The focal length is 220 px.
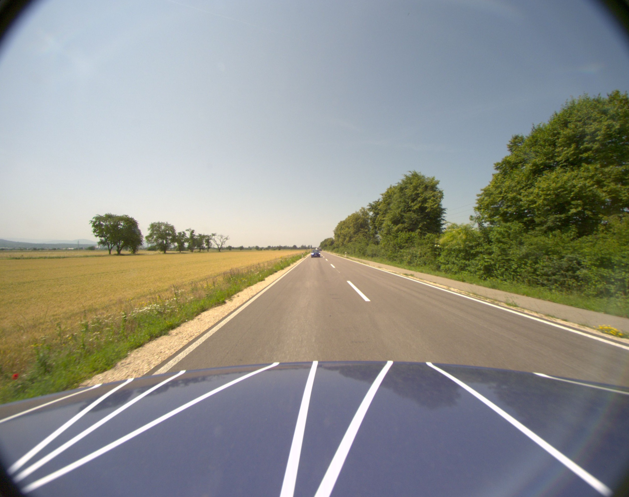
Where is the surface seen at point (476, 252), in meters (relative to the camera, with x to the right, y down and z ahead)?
(9.36, 0.09, 12.84)

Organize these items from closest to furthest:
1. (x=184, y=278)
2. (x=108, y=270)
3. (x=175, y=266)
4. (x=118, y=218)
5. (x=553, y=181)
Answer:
(x=553, y=181) < (x=184, y=278) < (x=108, y=270) < (x=175, y=266) < (x=118, y=218)

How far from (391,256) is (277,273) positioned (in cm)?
1749

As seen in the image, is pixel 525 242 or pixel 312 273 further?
pixel 312 273

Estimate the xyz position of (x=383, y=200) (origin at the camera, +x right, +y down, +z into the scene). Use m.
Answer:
(11.57, -8.57, 37.73)

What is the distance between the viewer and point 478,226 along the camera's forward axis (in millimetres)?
12694

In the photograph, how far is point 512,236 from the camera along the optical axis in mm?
10752

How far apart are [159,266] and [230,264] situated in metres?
8.28

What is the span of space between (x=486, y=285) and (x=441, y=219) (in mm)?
23347

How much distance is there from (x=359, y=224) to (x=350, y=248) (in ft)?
26.5

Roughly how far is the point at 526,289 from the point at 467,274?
4.12 metres

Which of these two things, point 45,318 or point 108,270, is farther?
point 108,270

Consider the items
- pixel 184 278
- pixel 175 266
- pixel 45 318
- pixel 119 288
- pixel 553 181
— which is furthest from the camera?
pixel 175 266

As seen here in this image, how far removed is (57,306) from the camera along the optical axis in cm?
973

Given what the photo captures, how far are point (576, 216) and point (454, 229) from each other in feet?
18.8

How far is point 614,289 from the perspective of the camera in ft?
23.2

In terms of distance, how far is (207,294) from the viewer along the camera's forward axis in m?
9.05

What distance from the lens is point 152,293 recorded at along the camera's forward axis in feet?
38.5

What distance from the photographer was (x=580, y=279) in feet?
25.5

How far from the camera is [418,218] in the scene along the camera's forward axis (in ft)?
96.2

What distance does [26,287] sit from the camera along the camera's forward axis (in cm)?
1436

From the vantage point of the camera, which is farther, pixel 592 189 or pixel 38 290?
pixel 38 290

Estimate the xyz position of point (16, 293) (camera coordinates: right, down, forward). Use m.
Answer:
(-17.11, 2.44, 12.64)
